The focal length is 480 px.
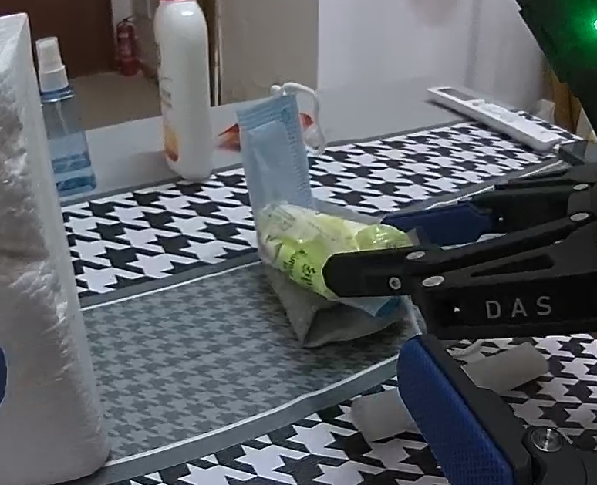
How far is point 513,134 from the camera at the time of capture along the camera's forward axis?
1.631ft

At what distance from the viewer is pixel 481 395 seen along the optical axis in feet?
0.292

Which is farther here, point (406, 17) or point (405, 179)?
point (406, 17)

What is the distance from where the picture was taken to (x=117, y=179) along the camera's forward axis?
381mm

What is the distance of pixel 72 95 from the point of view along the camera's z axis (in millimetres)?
324

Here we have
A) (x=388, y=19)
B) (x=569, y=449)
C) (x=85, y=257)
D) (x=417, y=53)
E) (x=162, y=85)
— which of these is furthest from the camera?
(x=417, y=53)

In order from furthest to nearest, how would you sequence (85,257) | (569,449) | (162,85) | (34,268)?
(162,85) → (85,257) → (34,268) → (569,449)

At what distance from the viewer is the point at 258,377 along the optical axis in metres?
0.224

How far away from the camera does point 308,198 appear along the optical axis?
289mm

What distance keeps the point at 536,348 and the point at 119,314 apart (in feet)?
0.756

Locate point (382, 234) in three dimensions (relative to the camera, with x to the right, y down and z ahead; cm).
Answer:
(3.8, -0.3, 21.2)

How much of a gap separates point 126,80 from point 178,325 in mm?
3447

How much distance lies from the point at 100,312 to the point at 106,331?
0.018 meters

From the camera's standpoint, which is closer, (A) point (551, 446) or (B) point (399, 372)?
(A) point (551, 446)

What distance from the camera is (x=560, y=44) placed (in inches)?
4.29

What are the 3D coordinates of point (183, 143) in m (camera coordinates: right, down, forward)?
(-0.089, -0.078, 0.361)

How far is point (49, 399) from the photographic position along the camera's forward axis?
13.2cm

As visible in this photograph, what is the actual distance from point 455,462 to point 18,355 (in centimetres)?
11.7

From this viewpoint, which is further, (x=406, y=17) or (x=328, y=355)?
(x=406, y=17)

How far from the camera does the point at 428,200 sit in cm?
37.5

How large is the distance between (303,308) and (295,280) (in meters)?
0.019

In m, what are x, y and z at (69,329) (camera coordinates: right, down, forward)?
(-0.067, 0.027, 0.129)

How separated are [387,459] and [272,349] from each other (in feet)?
0.271
